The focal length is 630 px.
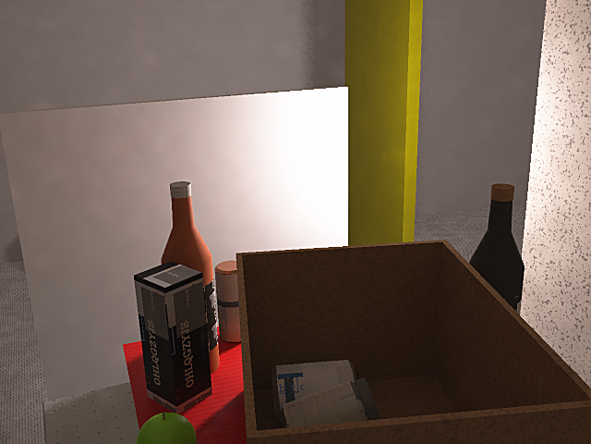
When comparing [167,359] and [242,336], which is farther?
[167,359]

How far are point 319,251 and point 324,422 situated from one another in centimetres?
23.0

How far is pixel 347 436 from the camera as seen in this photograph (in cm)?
50.5

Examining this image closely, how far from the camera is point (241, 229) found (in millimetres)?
1368

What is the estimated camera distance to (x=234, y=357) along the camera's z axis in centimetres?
103.1

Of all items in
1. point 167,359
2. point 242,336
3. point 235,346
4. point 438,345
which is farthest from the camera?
point 235,346

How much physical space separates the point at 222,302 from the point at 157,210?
12.70 inches

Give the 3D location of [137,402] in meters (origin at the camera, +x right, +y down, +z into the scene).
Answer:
(-0.231, 0.264, 0.918)

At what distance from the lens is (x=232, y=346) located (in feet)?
3.495

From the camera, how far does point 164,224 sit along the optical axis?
1297mm

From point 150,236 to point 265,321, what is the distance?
0.481 meters

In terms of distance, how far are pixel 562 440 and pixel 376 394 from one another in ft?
1.337

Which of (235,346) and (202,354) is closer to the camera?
(202,354)

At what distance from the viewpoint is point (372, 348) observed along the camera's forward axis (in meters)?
0.934

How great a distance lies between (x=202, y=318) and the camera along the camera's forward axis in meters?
0.888

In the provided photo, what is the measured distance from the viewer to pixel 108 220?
1.250 metres

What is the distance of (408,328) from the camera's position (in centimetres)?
93.1

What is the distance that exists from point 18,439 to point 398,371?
1.470 metres

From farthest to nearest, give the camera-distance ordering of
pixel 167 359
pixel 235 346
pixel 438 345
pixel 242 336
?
pixel 235 346, pixel 438 345, pixel 167 359, pixel 242 336

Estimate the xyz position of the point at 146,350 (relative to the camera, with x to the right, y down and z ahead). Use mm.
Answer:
(-213, 182, 898)

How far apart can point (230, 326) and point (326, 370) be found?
0.857 feet

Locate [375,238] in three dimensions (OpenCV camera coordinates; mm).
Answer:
(289, 59, 2279)
